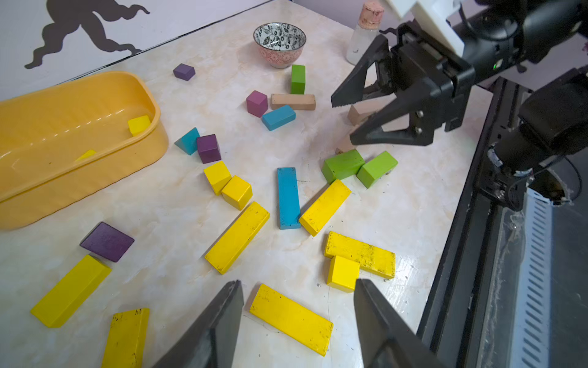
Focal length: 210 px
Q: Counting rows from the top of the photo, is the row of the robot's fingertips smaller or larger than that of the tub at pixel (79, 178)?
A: larger
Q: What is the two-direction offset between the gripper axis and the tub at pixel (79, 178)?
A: left by 27.2 cm, then down by 3.0 cm
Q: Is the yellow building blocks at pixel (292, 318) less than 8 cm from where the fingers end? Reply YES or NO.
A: NO
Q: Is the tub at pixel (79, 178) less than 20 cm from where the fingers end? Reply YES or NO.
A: NO
